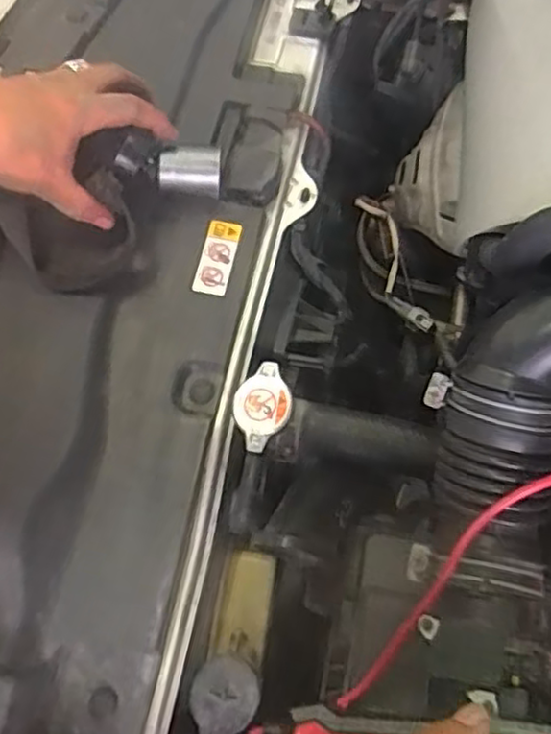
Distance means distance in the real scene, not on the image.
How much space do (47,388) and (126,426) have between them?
0.062m

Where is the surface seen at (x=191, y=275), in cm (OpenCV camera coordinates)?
(-6.6, -7.5, 54.9)

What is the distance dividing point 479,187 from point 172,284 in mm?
251

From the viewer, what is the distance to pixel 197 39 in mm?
609

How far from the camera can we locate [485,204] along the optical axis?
0.461 meters

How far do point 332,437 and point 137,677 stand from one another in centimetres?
20.1

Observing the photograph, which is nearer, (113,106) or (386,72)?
(113,106)

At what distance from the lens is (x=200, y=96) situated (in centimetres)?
60.0

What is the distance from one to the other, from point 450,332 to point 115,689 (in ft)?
1.281

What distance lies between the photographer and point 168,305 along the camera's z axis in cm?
54.2

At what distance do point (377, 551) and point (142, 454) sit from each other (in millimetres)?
190

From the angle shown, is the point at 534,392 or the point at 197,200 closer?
the point at 534,392

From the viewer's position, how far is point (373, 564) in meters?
0.533

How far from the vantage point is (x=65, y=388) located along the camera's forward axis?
51.9cm

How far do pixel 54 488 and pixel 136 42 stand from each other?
1.275 ft

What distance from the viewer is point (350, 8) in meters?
0.659

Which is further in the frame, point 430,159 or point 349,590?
point 430,159

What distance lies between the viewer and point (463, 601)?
40.5cm

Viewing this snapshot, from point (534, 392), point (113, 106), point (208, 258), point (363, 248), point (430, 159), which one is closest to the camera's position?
point (534, 392)

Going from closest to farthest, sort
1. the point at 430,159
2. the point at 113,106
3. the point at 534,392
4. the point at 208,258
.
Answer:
the point at 534,392
the point at 113,106
the point at 208,258
the point at 430,159

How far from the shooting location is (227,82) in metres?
0.595

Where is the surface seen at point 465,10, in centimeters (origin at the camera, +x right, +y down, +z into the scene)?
(19.2, -36.5, 62.6)

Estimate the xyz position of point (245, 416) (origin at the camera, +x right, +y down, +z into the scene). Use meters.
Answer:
(-0.019, 0.032, 0.491)
